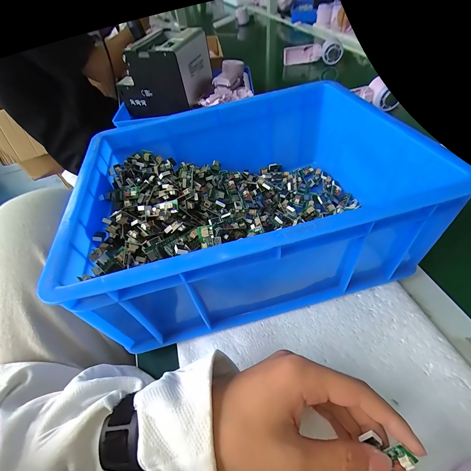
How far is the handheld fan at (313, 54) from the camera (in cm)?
72.8
